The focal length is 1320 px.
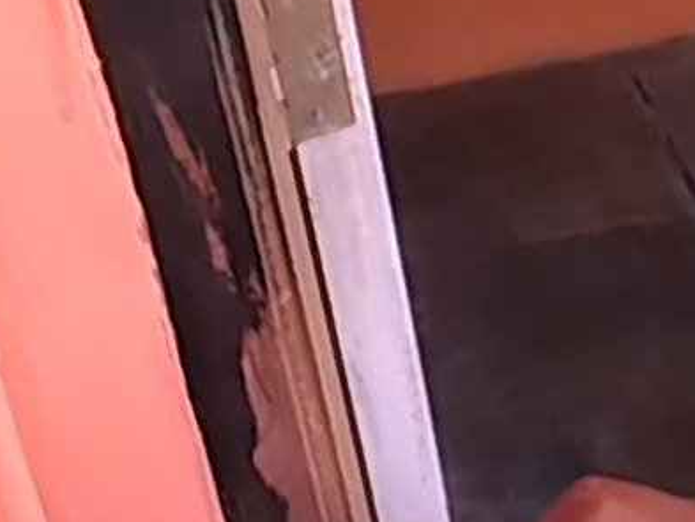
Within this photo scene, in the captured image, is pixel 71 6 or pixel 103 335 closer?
pixel 71 6

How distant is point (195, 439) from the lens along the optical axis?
497 mm

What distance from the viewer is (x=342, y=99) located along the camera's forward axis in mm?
569

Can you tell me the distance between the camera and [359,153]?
0.581 m

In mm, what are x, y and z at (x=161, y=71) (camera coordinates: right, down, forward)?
(-62, -63, 440)

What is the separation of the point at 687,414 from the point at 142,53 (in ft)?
4.970

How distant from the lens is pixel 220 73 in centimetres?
44.6

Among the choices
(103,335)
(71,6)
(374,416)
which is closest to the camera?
(71,6)

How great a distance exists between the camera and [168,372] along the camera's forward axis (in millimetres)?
485

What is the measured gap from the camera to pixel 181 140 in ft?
1.479

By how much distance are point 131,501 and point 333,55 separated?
201 millimetres

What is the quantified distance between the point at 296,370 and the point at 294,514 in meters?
0.062

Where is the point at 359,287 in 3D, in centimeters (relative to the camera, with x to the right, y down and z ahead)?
(0.6, 1.2, 60.9)

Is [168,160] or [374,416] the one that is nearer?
[168,160]

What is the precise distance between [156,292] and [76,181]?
5.0 cm

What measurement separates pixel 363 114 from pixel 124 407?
17.1 cm

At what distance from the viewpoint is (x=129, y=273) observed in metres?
0.468

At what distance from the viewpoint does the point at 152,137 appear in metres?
0.450

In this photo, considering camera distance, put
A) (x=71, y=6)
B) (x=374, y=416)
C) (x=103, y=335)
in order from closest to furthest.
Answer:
(x=71, y=6) < (x=103, y=335) < (x=374, y=416)

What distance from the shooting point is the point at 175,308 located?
47.6 centimetres

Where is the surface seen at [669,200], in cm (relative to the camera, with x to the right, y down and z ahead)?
(57.7, -10.8, 234.7)

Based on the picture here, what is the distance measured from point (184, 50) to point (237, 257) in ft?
0.250
